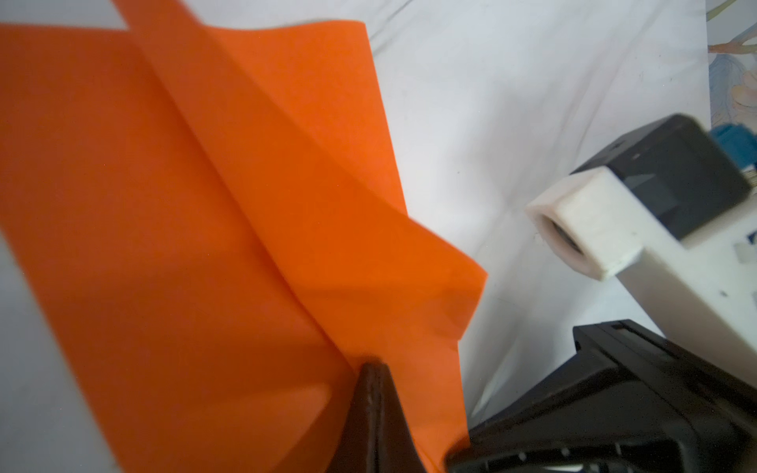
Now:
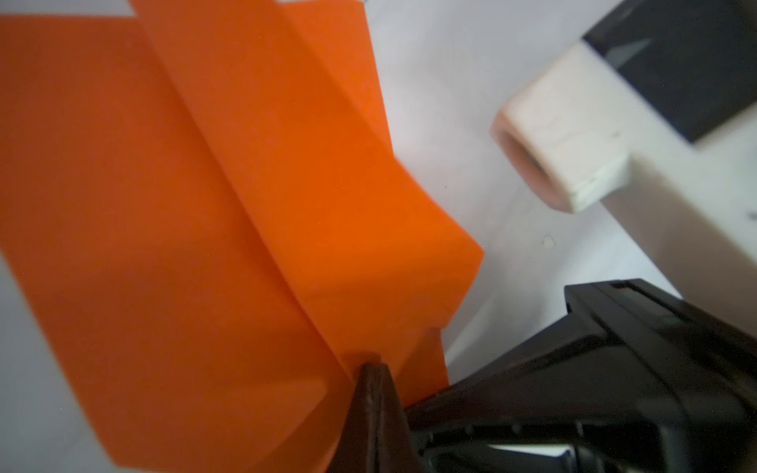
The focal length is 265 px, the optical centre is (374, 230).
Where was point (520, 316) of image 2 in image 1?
[516, 303]
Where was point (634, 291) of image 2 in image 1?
moved
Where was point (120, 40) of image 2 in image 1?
moved
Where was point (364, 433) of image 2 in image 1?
on the gripper
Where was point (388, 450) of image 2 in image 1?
on the gripper
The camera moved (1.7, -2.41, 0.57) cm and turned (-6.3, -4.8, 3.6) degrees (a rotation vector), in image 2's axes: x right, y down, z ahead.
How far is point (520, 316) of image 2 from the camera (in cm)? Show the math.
Same point in image 1: (516, 303)
Lens distortion: small
Without the rotation = (516, 303) rotated by (6.3, 4.8, -3.6) degrees = (546, 265)
Parallax in y = 265 − 316 = -51 px
Pixels from centre = 265 − 230 = 35 px
Depth = (focal length × move down − pixels from centre × move ahead) / parallax = (265 × (-2.41) − 35 × 0.57) / (-51) = (-638.65 − 19.95) / (-51) = -658.6 / (-51) = 12.9 cm
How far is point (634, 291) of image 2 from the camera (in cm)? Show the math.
Same point in image 1: it moved, so can't triangulate
Depth by eye ≈ 9.9 cm
